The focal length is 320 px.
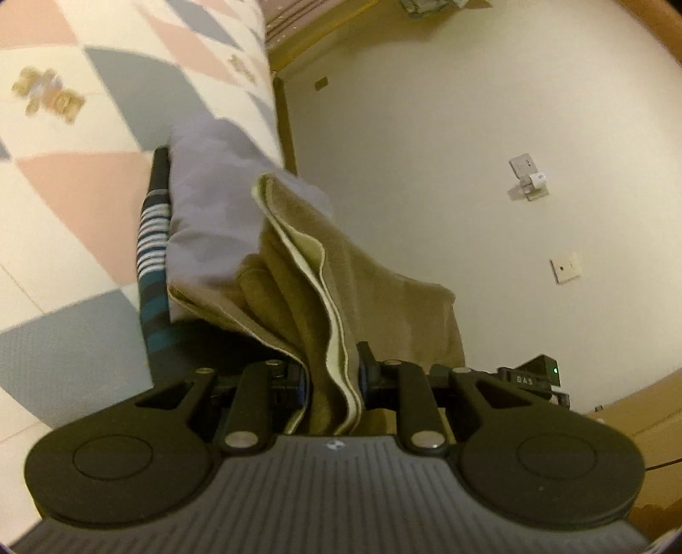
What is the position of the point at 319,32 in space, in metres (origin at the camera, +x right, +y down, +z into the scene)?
(-0.112, -1.350, 1.374)

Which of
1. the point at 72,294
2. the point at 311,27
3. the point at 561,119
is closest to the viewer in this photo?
the point at 72,294

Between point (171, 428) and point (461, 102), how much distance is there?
4.748ft

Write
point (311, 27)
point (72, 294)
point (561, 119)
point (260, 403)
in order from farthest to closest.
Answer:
point (311, 27) > point (561, 119) > point (72, 294) > point (260, 403)

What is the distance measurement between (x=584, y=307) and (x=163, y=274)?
1155 mm

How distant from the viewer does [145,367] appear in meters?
0.198

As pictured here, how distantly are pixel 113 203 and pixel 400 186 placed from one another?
1179 mm

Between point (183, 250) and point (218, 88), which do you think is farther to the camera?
point (218, 88)

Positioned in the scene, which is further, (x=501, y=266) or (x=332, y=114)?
(x=332, y=114)

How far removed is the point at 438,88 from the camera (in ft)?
3.957

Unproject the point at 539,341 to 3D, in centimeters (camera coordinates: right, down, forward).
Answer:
(68.4, 22.9, 91.2)

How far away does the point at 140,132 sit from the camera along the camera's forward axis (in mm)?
244

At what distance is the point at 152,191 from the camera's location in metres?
0.241

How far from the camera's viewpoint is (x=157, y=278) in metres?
0.211

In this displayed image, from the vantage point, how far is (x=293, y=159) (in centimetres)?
159.5

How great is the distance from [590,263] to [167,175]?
1.179 meters

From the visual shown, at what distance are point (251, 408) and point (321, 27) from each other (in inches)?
74.36

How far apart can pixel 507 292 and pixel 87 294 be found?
112.4 centimetres

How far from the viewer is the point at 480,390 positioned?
8.2 cm

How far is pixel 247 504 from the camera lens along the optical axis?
4.3cm

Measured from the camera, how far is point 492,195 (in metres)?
1.054

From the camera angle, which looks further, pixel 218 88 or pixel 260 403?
pixel 218 88

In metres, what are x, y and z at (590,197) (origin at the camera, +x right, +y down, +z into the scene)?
(0.898, -0.279, 0.843)
